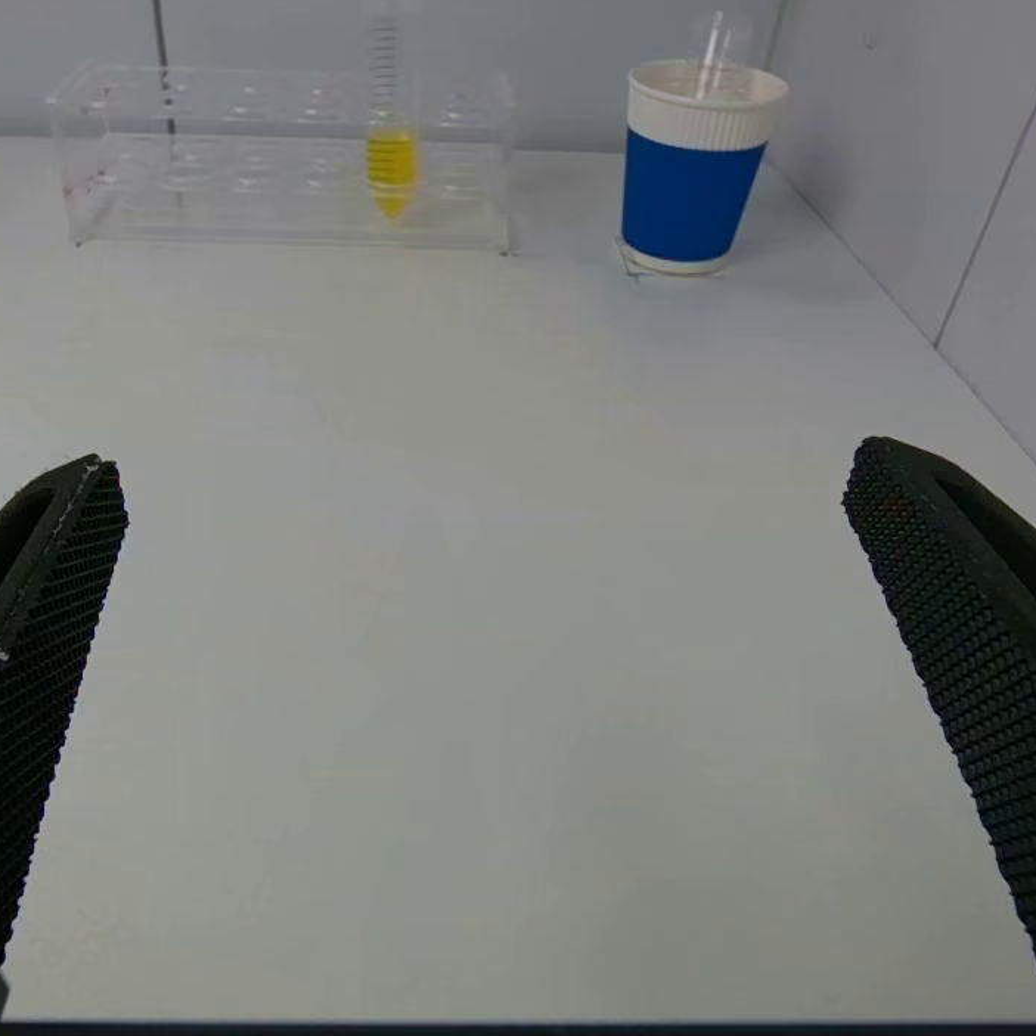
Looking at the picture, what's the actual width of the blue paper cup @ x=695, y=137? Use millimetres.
~63 millimetres
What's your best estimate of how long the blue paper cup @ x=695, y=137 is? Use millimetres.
~90 millimetres
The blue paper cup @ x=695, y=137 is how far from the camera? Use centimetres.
~45.3 centimetres
